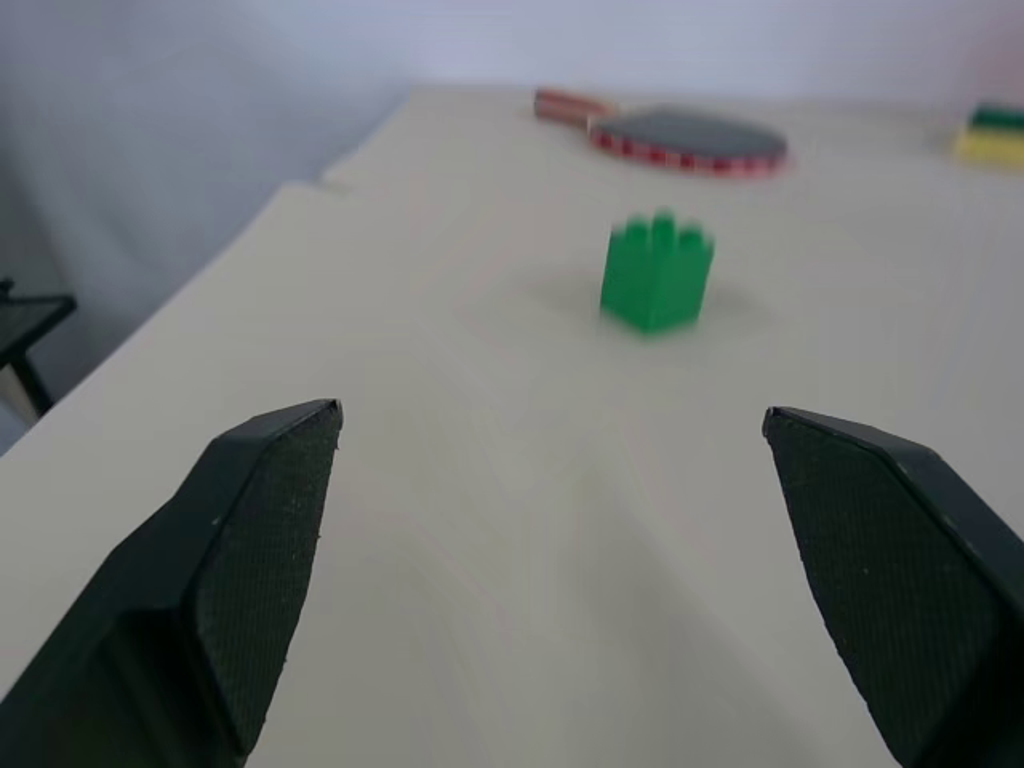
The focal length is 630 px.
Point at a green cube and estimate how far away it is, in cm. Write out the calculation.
Location: (660, 263)
Opposite edges: (606, 261), (705, 283)
Apparent span = sqrt((705 - 606)**2 + (283 - 261)**2) = 101 px
True span ~ 4.1 cm
Depth = focal length * true span / apparent span = 630 * 4.1 / 101 = 25.6 cm
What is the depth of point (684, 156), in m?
0.454
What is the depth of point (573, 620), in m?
0.137
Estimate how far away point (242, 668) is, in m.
0.065
